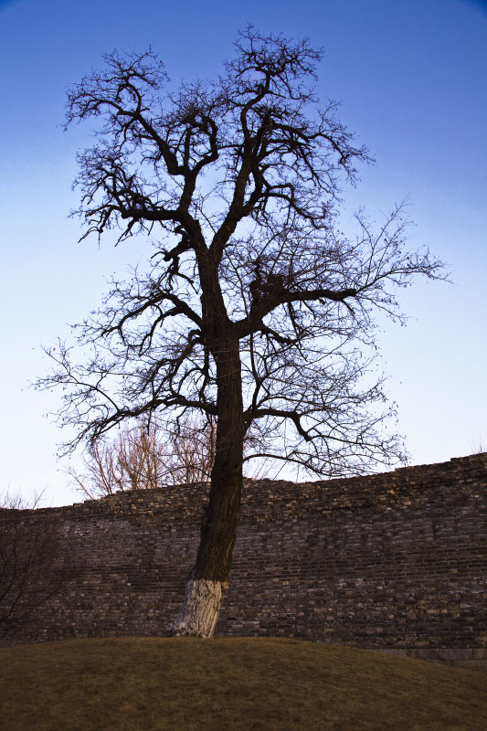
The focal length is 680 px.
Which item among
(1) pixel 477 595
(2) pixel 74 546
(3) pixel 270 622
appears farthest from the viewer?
(2) pixel 74 546

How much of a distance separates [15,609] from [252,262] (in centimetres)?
1299

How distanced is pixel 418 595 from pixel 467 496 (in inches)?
78.8

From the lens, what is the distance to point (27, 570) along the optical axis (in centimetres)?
1856

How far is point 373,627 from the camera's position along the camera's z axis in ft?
40.7

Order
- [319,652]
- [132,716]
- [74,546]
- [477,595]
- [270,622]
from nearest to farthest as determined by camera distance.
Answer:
[132,716] < [319,652] < [477,595] < [270,622] < [74,546]

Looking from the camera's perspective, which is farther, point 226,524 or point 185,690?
point 226,524

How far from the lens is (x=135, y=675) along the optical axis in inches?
314

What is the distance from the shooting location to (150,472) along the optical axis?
3216 cm

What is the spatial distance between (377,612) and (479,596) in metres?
1.91

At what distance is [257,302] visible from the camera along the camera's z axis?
1143cm

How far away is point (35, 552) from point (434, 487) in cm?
1138

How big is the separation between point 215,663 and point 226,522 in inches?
101

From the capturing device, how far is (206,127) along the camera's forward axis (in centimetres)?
1274

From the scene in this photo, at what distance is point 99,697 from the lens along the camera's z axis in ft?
24.2

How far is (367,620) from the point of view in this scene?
12.5 meters

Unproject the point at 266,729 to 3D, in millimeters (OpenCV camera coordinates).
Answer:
(221, 3518, 6543)

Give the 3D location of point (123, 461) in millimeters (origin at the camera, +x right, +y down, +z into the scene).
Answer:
(-5976, 4813, 33812)

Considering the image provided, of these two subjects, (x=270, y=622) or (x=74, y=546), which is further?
(x=74, y=546)

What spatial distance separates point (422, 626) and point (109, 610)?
7.99 meters

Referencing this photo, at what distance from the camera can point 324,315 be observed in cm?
1098

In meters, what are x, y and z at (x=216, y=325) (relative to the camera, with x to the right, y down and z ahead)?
(-0.48, -0.70, 11.87)
